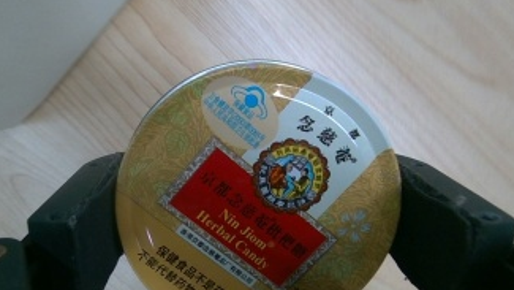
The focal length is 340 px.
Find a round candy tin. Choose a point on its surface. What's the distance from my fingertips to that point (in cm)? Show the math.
Where the fingertips would meet: pixel (250, 181), depth ~ 11.2 cm
Round candy tin: pixel (260, 190), depth ~ 7.6 cm
Ahead = object depth - fingertip depth = 7.6 - 11.2 = -3.6 cm
Right of the fingertips ~ -0.1 cm
Down from the fingertips ~ -0.1 cm
Distance = sqrt(ahead**2 + right**2 + down**2) = sqrt((-3.6)**2 + (-0.1)**2 + (-0.1)**2) = 3.6 cm
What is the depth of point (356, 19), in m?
0.183
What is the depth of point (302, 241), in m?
0.079
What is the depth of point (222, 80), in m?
0.070
